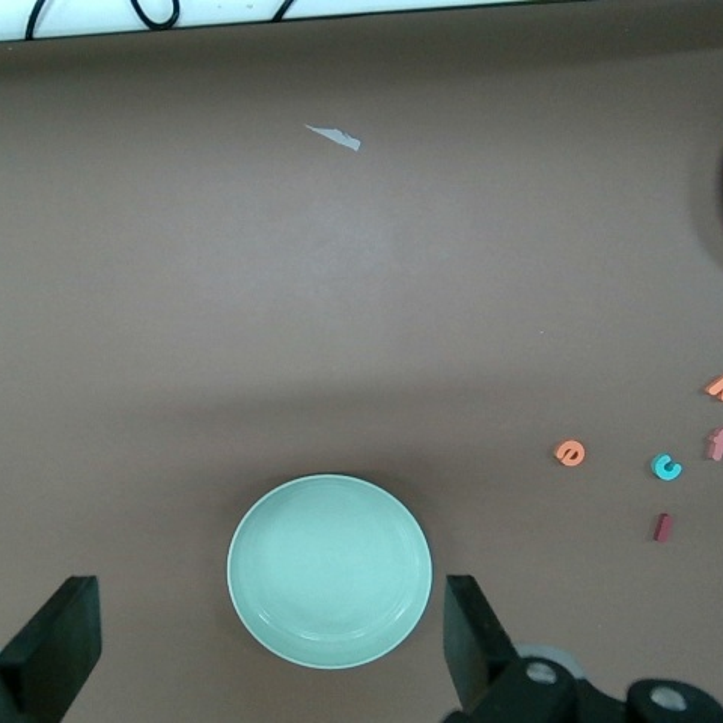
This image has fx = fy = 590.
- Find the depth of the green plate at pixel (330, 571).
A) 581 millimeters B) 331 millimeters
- A
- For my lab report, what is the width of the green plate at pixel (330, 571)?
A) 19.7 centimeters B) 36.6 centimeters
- A
